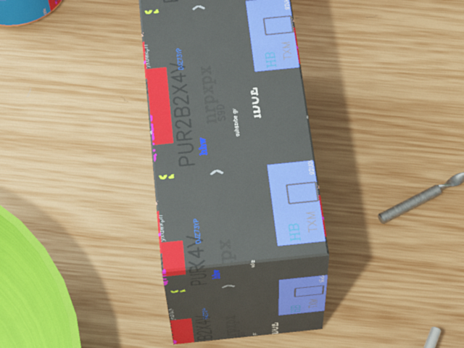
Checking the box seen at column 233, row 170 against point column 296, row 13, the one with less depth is the box seen at column 233, row 170.
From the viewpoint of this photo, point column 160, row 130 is 534 mm away.
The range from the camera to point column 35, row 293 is 540 mm.
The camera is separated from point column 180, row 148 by 530 mm.
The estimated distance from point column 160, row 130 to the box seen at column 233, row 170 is 33 mm.
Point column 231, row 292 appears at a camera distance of 528 mm.
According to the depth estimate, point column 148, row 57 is 550 mm from the camera.
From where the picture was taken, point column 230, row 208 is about 517 mm away.
